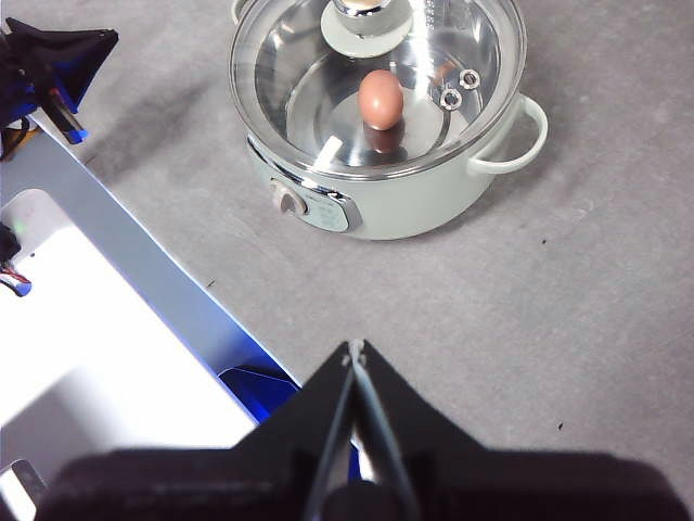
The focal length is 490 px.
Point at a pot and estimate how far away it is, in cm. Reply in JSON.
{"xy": [412, 200], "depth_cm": 39.1}
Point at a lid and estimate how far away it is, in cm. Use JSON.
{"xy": [477, 65], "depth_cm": 43.1}
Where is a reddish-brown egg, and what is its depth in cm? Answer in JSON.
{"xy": [380, 98], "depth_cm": 43.7}
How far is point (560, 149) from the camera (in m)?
0.499
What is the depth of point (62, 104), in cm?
46.4
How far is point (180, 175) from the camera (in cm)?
54.4
